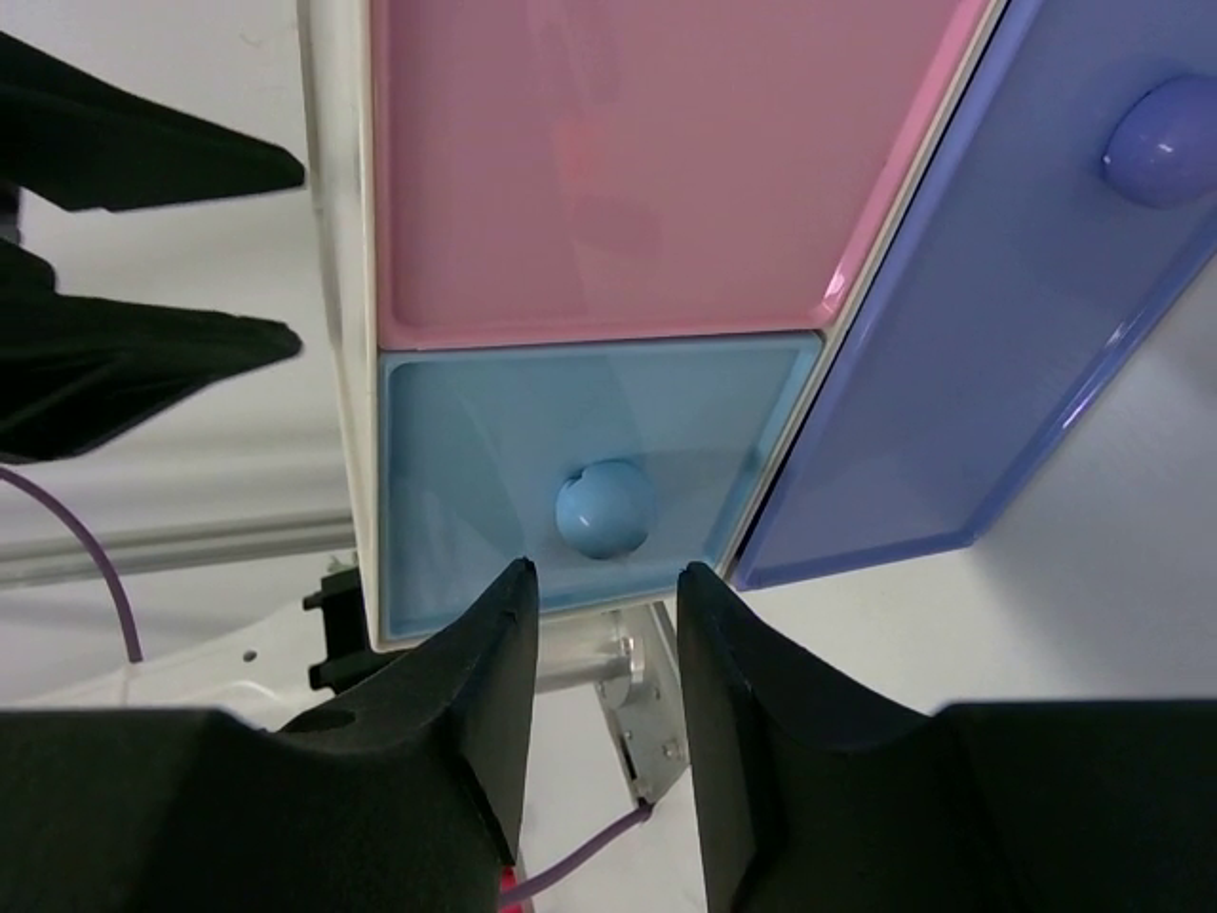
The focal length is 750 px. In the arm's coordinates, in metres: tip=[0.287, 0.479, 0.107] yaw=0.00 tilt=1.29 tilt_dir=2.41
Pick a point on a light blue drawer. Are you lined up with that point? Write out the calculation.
Light blue drawer: pixel (476, 476)
Where the gripper would land if it went straight down: (657, 568)
Error right in the picture ≈ 0.010 m (as if seen from straight overhead; perspective puts the point's pixel left of the landing spot)
Error up in the picture ≈ 0.023 m
Picture right, in the arm's axes = (cos(yaw), sin(yaw)) = (cos(0.00), sin(0.00)) = (1.000, 0.000)
Picture up, in the arm's axes = (-sin(yaw), cos(yaw)) = (0.000, 1.000)
Move = error right × picture right + error up × picture up = 0.010 × (1.000, 0.000) + 0.023 × (0.000, 1.000) = (0.010, 0.023) m
Target = tip + move = (0.287, 0.479) + (0.010, 0.023) = (0.297, 0.502) m
Distance to move = √(0.010² + 0.023²) = 0.025 m
Lined up (within 0.02 m)? 0.025 ≥ 0.02, so no
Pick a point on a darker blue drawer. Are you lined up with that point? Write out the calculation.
Darker blue drawer: pixel (989, 362)
Where the gripper would land if it went straight down: (657, 568)
Error right in the picture ≈ 0.027 m
Error up in the picture ≈ 0.042 m
Picture right, in the arm's axes = (cos(yaw), sin(yaw)) = (cos(0.00), sin(0.00)) = (1.000, 0.000)
Picture up, in the arm's axes = (-sin(yaw), cos(yaw)) = (0.000, 1.000)
Move = error right × picture right + error up × picture up = 0.027 × (1.000, 0.000) + 0.042 × (0.000, 1.000) = (0.027, 0.042) m
Target = tip + move = (0.287, 0.479) + (0.027, 0.042) = (0.314, 0.521) m
Distance to move = √(0.027² + 0.042²) = 0.050 m
Lined up (within 0.02 m)? 0.050 ≥ 0.02, so no
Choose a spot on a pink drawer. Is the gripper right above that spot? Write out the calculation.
Pink drawer: pixel (628, 172)
Where the gripper would land if it went straight down: (657, 568)
Error right in the picture ≈ 0.042 m (as if seen from straight overhead; perspective puts the point's pixel left of the landing spot)
Error up in the picture ≈ 0.067 m
Picture right, in the arm's axes = (cos(yaw), sin(yaw)) = (cos(0.00), sin(0.00)) = (1.000, 0.000)
Picture up, in the arm's axes = (-sin(yaw), cos(yaw)) = (0.000, 1.000)
Move = error right × picture right + error up × picture up = 0.042 × (1.000, 0.000) + 0.067 × (0.000, 1.000) = (0.042, 0.067) m
Target = tip + move = (0.287, 0.479) + (0.042, 0.067) = (0.329, 0.546) m
Distance to move = √(0.042² + 0.067²) = 0.079 m
Lined up (within 0.02 m)? 0.079 ≥ 0.02, so no
